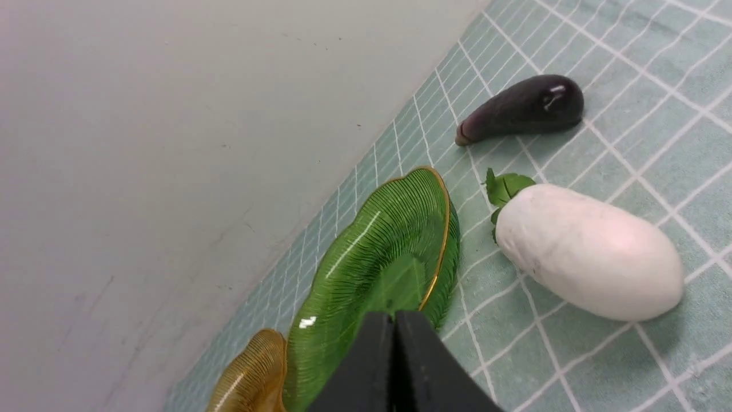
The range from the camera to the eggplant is 384 millimeters.
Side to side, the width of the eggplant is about 39 millimeters.
